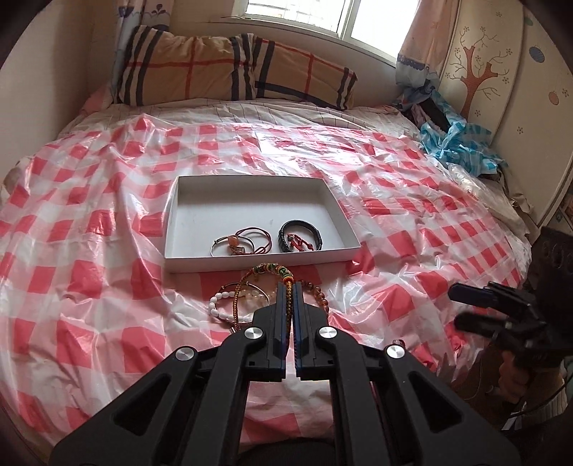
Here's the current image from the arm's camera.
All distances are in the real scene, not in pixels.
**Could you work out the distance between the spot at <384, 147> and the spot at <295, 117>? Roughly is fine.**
Around 37 centimeters

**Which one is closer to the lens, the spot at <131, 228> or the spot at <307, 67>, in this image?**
The spot at <131, 228>

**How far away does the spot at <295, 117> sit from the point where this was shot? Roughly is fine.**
Around 81 centimeters

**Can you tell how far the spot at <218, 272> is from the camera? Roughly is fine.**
Around 29 centimeters

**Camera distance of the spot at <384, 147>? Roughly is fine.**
Around 77 centimeters

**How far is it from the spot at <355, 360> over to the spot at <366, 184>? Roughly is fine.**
Around 51 centimeters

